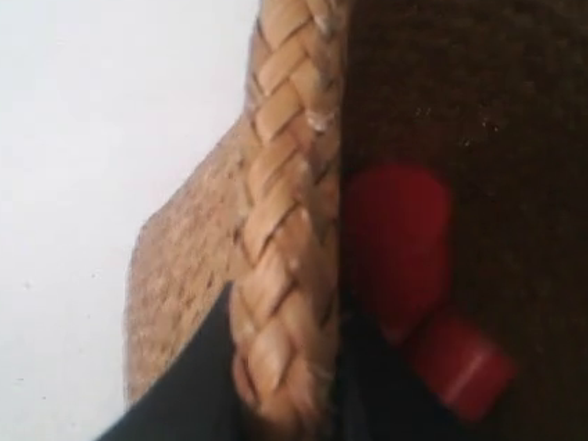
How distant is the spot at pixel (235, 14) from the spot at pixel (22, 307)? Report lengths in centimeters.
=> 34.4
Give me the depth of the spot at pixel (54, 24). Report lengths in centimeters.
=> 57.3
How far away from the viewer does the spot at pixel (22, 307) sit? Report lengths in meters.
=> 0.423
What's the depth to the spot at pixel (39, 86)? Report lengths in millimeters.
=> 527
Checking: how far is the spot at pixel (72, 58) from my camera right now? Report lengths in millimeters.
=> 553
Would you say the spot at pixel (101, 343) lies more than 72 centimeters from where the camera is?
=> No
